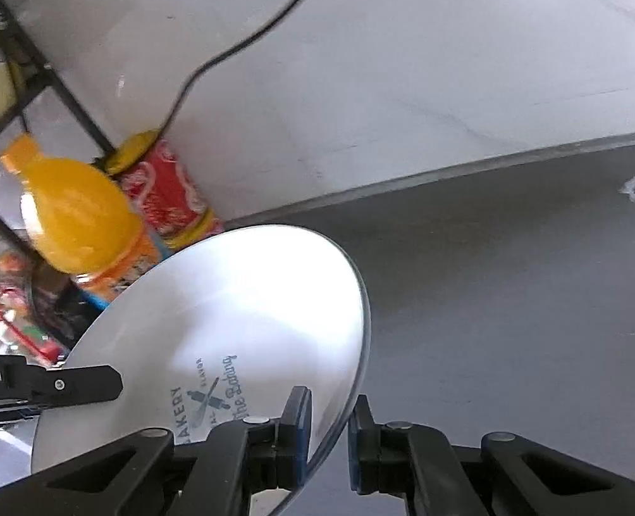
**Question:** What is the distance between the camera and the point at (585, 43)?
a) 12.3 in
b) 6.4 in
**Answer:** a)

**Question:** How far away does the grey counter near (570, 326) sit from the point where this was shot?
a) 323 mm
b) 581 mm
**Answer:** a)

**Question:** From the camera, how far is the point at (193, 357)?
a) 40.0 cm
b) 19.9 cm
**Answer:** b)

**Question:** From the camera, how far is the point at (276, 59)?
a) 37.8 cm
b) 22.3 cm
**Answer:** a)

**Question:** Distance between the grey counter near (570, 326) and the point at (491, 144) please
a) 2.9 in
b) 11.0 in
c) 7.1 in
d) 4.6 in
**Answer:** c)

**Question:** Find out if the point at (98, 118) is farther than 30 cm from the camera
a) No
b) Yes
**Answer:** b)

